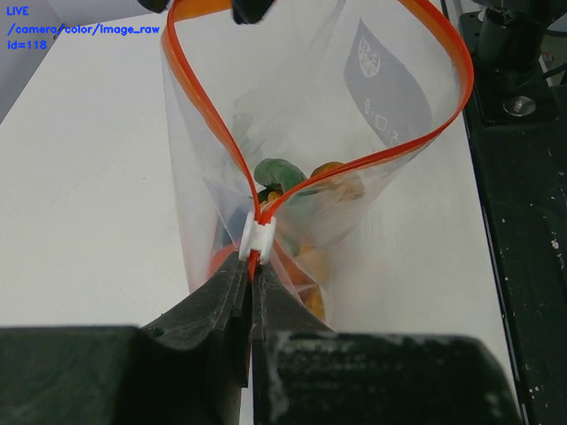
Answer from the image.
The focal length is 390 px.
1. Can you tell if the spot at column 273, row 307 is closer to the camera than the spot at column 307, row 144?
yes
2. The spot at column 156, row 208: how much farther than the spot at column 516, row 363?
around 15.4 cm
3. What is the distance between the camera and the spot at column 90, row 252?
around 43.1 cm
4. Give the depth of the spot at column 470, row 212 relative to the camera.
around 37.0 cm
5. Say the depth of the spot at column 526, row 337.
around 30.3 cm
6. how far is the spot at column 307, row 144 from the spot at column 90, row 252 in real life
around 28.6 cm
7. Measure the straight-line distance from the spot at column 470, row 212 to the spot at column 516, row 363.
around 13.6 cm
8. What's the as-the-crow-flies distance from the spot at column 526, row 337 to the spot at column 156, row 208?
around 38.3 cm
